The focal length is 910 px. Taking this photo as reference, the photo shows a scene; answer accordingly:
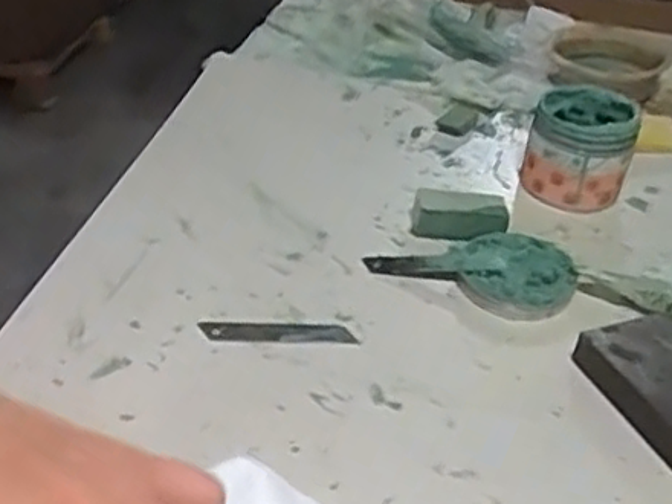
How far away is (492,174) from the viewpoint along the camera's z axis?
0.805m

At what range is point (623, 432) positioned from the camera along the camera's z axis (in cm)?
55.8

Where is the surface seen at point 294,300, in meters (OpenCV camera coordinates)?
(-0.029, 0.033, 0.632)

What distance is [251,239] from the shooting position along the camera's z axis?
2.231ft

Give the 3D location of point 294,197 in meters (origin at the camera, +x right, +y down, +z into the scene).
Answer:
(-0.034, -0.044, 0.736)

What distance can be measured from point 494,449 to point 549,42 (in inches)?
27.96

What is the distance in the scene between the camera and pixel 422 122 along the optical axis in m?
0.846

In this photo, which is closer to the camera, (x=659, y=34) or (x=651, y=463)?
(x=651, y=463)

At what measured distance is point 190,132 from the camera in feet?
2.708

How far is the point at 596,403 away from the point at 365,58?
1.672 feet

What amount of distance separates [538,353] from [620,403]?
64 mm

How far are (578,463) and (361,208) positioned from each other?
0.274 m

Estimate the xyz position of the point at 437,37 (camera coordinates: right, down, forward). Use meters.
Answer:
(0.113, -0.238, 1.020)

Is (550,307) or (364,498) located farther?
(550,307)

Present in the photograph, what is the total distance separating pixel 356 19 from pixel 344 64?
106mm

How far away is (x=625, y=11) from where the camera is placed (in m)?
1.096

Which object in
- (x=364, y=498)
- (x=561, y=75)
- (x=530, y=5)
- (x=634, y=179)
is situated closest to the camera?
(x=364, y=498)

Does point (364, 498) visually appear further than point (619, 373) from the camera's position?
No

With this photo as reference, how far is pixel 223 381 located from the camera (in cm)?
56.9

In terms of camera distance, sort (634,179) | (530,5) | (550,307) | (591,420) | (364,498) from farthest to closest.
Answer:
1. (530,5)
2. (634,179)
3. (550,307)
4. (591,420)
5. (364,498)

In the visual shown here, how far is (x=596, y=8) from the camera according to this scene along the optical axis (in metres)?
1.105

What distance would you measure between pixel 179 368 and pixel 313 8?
61.4 centimetres

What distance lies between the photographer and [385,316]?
0.627 meters
